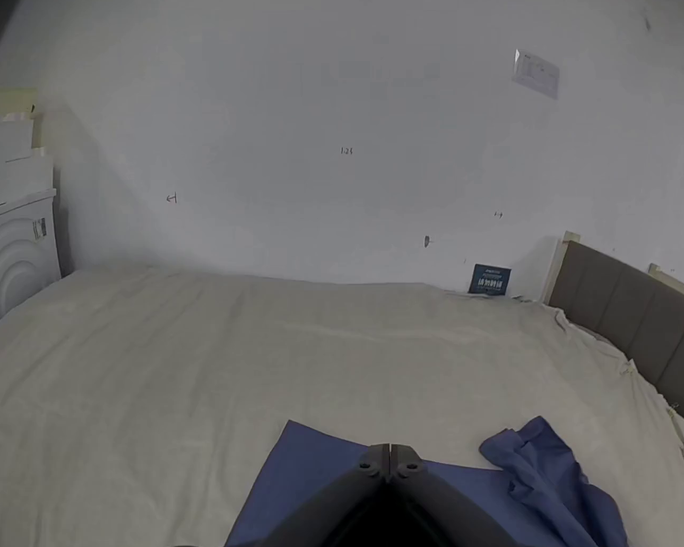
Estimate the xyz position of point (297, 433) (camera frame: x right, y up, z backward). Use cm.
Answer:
(-7.4, -23.7, -41.0)

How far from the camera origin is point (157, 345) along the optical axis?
57.7 cm

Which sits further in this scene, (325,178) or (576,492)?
(325,178)

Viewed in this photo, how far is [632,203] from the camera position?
39.38 inches

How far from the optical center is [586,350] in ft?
2.205

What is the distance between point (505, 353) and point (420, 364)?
25.1 centimetres

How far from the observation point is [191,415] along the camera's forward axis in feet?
1.355

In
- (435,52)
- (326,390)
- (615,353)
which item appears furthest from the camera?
(435,52)

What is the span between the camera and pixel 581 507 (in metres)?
0.249

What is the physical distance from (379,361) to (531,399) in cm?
33.9

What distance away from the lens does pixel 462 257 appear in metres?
1.117

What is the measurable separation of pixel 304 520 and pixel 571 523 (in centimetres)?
45.2

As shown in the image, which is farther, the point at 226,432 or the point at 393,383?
the point at 393,383

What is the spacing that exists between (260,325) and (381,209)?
0.600m

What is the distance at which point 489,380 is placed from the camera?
1.836 ft

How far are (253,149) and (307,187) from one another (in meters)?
0.240

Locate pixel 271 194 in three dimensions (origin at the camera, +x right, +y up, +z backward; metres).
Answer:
(-0.253, 0.282, -1.042)

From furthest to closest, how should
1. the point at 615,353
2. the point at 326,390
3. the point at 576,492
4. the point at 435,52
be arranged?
the point at 435,52 → the point at 615,353 → the point at 326,390 → the point at 576,492

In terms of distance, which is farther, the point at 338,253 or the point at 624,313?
the point at 338,253

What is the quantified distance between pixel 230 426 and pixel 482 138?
1.156 meters

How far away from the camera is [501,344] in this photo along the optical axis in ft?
2.323

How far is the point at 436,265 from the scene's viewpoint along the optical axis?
1.129 m

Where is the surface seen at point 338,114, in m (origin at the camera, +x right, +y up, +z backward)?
(-0.029, 0.549, -0.958)
